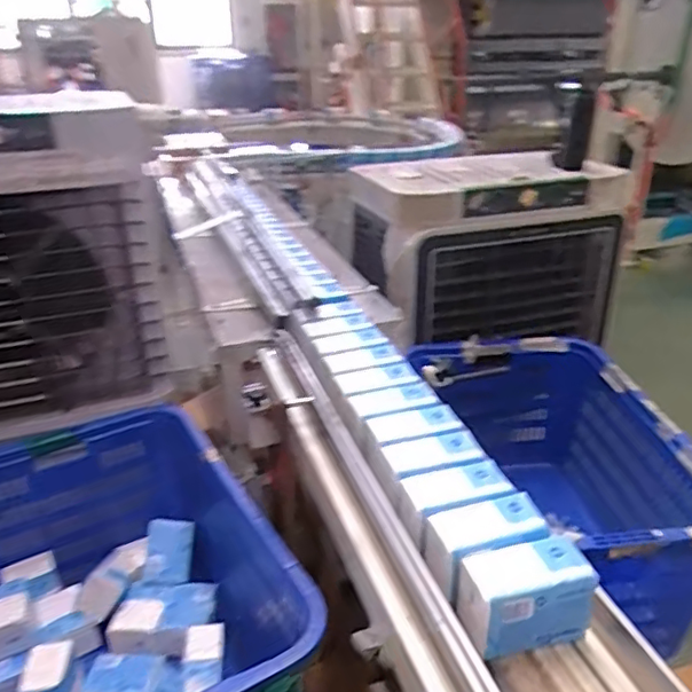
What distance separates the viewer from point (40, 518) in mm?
1293

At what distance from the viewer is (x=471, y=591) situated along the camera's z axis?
25.69 inches

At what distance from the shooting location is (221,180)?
2.171 m

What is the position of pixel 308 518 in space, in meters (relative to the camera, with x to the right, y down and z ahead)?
(-0.062, 0.285, 1.068)

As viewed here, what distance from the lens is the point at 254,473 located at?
4.669 feet

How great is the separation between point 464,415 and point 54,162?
45.46 inches

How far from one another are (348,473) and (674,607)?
681 mm

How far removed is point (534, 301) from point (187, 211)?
1574mm

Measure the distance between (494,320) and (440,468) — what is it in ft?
3.291

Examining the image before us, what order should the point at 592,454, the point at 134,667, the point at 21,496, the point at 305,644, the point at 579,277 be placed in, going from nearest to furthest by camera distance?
the point at 305,644 < the point at 134,667 < the point at 21,496 < the point at 592,454 < the point at 579,277

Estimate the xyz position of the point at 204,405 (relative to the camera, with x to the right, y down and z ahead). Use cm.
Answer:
(-37.3, 15.5, 170.0)

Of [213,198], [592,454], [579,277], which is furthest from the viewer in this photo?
[213,198]

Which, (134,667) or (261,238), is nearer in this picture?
(134,667)

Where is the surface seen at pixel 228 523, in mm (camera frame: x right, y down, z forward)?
(-245, 369, 1344)

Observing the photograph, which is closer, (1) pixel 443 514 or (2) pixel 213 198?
(1) pixel 443 514

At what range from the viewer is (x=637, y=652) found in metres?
0.635

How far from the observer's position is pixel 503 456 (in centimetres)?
176.3

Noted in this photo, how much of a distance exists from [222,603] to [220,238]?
92.0 cm

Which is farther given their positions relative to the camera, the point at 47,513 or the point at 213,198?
the point at 213,198

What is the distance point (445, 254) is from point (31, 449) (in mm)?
1018

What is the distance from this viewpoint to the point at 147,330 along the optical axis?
1.409 meters

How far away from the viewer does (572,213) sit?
168.0 centimetres

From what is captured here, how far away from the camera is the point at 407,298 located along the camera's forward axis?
1.611 m
